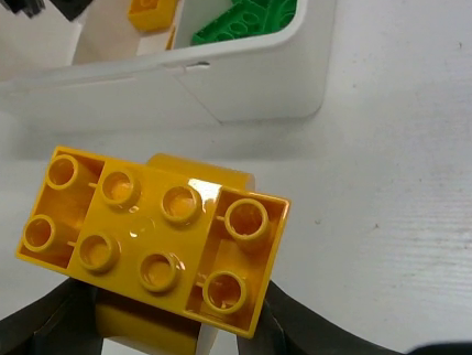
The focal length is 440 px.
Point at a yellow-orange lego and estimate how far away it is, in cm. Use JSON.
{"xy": [179, 241], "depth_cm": 10.0}
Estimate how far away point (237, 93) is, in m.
0.257
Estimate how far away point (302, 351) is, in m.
0.071
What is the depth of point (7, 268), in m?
0.383
